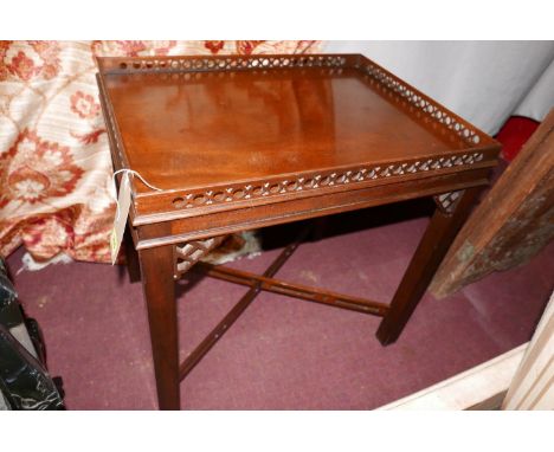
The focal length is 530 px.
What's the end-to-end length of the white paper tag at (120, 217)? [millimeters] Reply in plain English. Maybe 127 millimeters.
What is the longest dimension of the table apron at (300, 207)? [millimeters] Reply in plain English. Approximately 536 millimeters.
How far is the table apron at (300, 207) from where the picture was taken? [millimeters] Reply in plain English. About 800 millimeters.
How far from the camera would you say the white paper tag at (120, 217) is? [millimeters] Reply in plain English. Somewhere near 722 millimeters.
